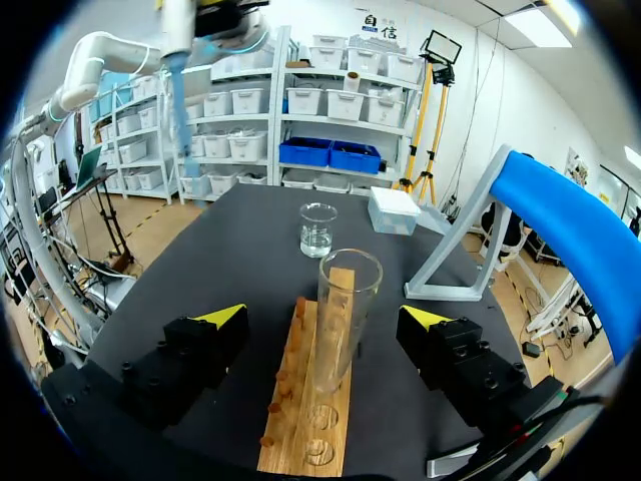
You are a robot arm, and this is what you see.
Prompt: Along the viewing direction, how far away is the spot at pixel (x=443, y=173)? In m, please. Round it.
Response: About 2.1 m

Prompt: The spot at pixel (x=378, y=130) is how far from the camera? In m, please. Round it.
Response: About 2.0 m

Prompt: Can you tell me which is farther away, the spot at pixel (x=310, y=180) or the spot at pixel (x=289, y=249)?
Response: The spot at pixel (x=310, y=180)

